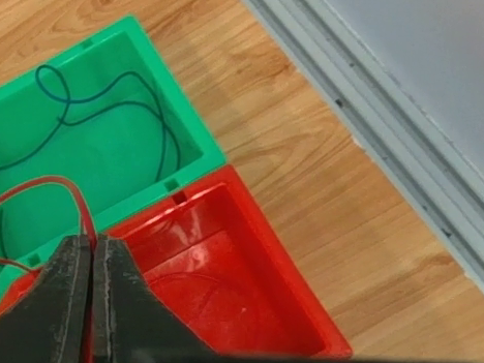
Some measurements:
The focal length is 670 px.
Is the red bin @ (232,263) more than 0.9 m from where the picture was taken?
No
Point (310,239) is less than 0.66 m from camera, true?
Yes
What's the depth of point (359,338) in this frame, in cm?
About 42.7 cm
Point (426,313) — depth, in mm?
About 433 mm
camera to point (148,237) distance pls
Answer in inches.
About 15.4 in
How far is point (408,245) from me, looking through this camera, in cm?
About 44.8 cm
